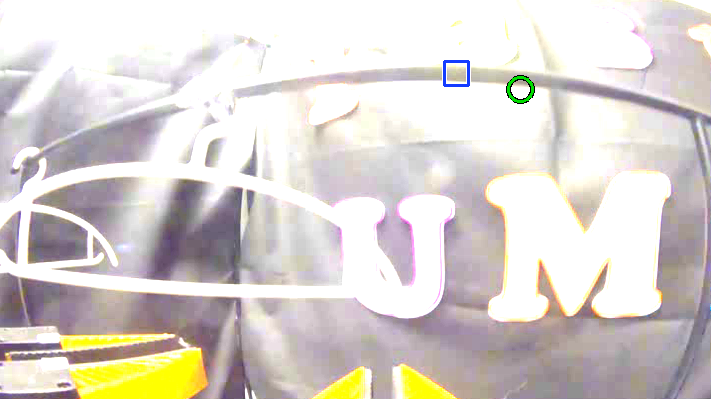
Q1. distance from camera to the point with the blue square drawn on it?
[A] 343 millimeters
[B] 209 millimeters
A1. [B]

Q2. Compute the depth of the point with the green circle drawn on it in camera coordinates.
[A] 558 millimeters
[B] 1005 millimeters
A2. [A]

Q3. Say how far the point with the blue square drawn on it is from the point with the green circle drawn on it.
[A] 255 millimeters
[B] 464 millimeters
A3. [B]

